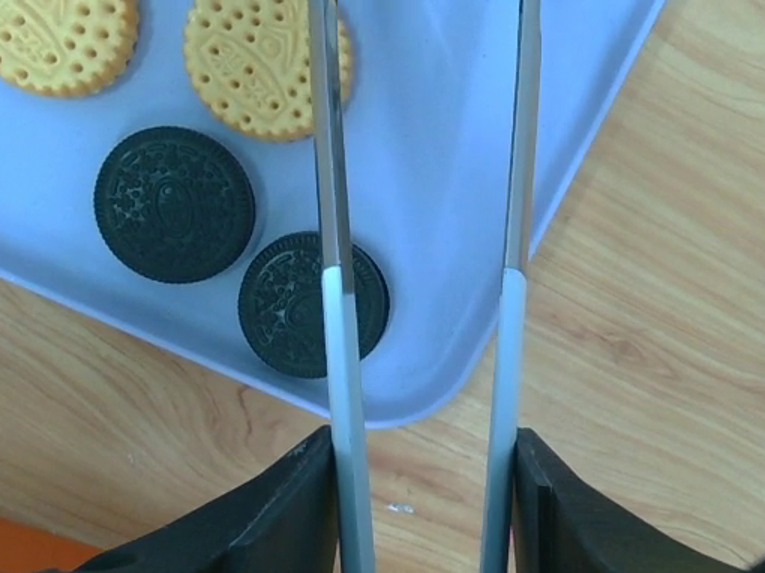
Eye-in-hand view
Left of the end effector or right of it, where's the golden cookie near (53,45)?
Left.
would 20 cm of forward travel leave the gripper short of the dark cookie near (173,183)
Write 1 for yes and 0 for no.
0
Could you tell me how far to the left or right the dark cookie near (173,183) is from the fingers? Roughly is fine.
8 cm to the left.
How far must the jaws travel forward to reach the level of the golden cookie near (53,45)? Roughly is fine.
About 10 cm.
